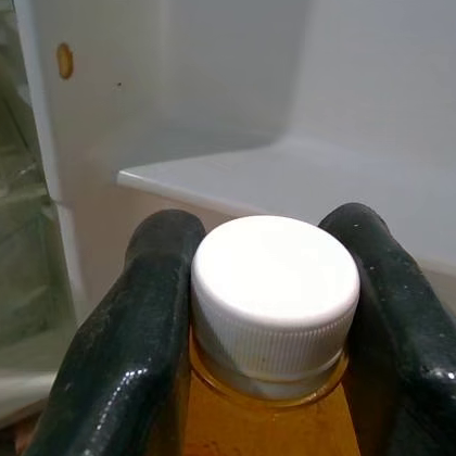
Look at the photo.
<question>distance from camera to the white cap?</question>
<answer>Approx. 2.7 inches.</answer>
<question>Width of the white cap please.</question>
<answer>Approx. 1.0 inches.</answer>
